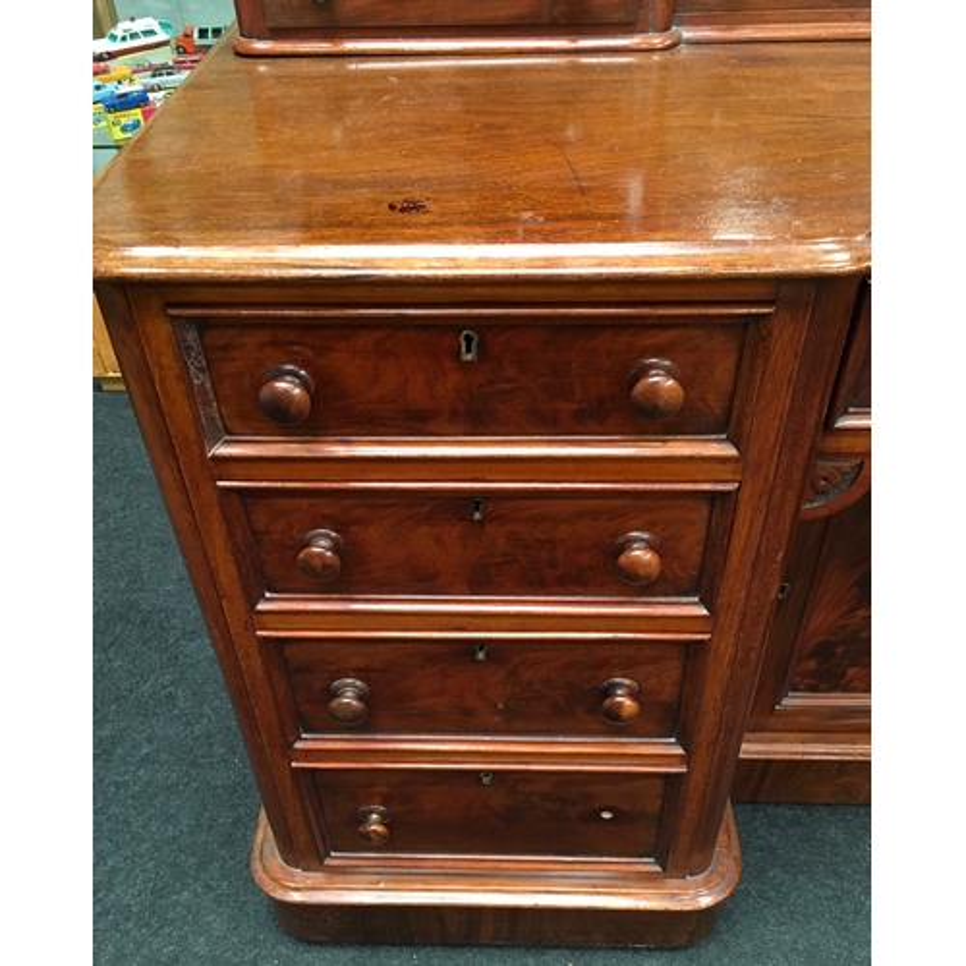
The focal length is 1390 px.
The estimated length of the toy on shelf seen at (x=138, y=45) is 0.10 metres.
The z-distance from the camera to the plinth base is 1.26 metres.
